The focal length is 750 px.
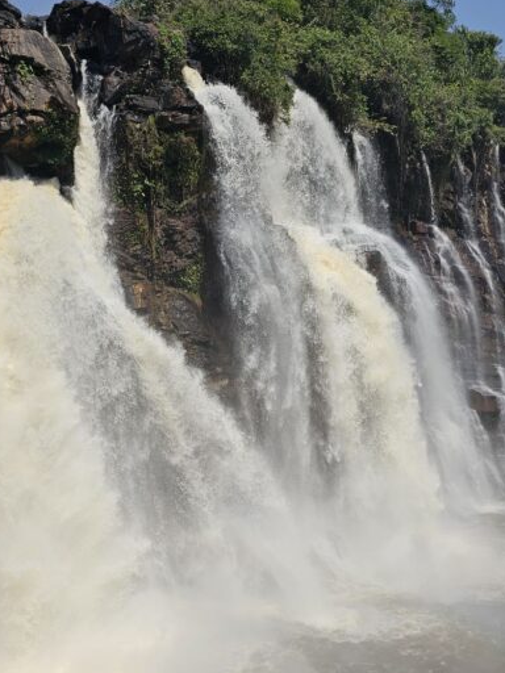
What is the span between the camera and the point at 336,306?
70.1 feet

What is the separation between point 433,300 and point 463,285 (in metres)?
2.99

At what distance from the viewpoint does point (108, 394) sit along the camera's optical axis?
1675 cm

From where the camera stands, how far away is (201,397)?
60.7 feet

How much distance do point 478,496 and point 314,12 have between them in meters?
22.0

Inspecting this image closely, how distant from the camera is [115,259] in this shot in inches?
765

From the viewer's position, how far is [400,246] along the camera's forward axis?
89.1 ft

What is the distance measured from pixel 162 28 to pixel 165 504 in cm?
1326

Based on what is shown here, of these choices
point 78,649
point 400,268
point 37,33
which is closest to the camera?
point 78,649

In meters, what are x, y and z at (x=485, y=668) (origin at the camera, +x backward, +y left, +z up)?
(-12.88, -4.31, -6.11)

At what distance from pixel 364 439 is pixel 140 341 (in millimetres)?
7322

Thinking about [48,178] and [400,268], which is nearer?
[48,178]

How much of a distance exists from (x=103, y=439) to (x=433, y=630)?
8.13m

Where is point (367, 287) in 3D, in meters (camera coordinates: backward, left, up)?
(-22.65, -3.43, 1.40)

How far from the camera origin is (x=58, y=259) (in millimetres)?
17284

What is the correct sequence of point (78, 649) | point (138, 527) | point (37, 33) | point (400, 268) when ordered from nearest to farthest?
point (78, 649) → point (138, 527) → point (37, 33) → point (400, 268)

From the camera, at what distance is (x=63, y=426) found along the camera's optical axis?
15508mm

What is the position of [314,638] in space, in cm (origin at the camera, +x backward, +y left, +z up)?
(-1442, -125, -609)

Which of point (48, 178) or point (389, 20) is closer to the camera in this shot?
point (48, 178)

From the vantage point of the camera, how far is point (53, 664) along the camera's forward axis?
1294cm

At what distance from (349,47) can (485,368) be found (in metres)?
12.5

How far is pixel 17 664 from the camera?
1297cm

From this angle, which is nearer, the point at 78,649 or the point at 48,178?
the point at 78,649
